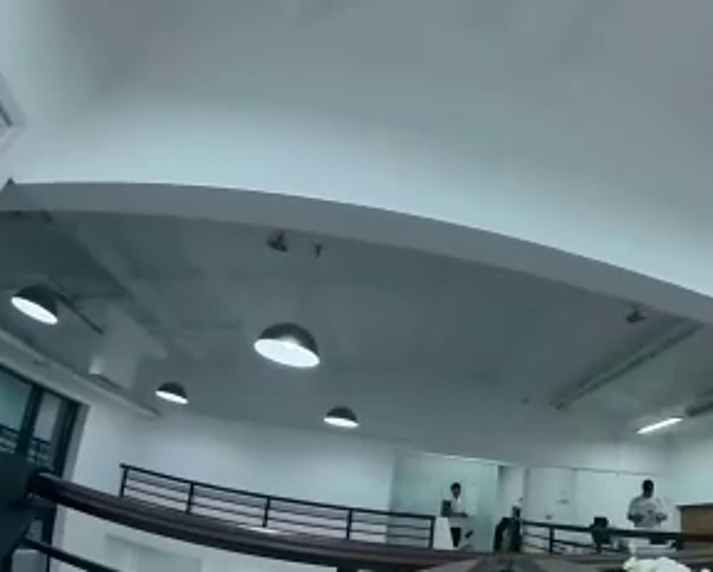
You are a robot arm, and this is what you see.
Depth comparison between the spot at pixel (x=243, y=258) and the spot at pixel (x=669, y=241): which is farther?
A) the spot at pixel (x=243, y=258)
B) the spot at pixel (x=669, y=241)
A

the spot at pixel (x=169, y=555) or the spot at pixel (x=464, y=97) nearer to camera
A) the spot at pixel (x=464, y=97)
B) the spot at pixel (x=169, y=555)
A

Guess how far the spot at pixel (x=682, y=290) is from the lens.
A) 0.8 m
B) 1.3 m
B

Depth to the spot at pixel (x=261, y=112), please.
A) 1.9 m
B) 3.8 m
A

Give the depth of the spot at pixel (x=382, y=216) relative to the camera.
A) 1.5 m
B) 0.8 m
A

